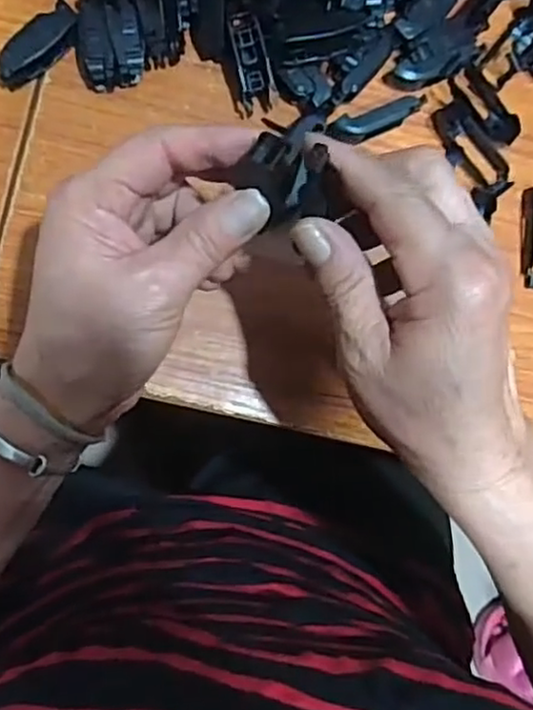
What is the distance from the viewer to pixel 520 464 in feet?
0.868

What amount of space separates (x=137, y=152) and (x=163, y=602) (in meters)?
0.216

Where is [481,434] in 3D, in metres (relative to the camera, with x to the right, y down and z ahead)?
(0.079, 0.030, 0.252)

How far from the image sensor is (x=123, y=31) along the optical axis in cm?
33.5

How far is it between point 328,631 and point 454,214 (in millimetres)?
190

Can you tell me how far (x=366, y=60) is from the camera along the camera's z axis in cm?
36.6

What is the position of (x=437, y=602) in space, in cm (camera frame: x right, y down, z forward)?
(11.1, 16.4, 44.6)

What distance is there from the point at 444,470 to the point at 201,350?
0.468 feet

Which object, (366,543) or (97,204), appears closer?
(97,204)

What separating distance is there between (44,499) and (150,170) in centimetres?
14.8

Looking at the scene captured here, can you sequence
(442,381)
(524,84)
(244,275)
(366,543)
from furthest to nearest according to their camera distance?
1. (366,543)
2. (524,84)
3. (244,275)
4. (442,381)

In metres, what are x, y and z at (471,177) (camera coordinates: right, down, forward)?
(0.111, -0.097, 0.376)

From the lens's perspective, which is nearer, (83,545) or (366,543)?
(83,545)

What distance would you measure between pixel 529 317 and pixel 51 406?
26.6cm

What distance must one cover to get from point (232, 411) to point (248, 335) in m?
0.041

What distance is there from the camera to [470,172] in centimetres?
37.6

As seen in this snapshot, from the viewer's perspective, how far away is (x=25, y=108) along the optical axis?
34.1 cm

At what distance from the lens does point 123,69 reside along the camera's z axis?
339 millimetres

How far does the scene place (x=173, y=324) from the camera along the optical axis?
0.857ft

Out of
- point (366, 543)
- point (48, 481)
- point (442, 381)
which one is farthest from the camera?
point (366, 543)

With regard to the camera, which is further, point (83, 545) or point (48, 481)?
point (83, 545)

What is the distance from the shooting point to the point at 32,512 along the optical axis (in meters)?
0.278

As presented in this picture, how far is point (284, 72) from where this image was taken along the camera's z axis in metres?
0.355
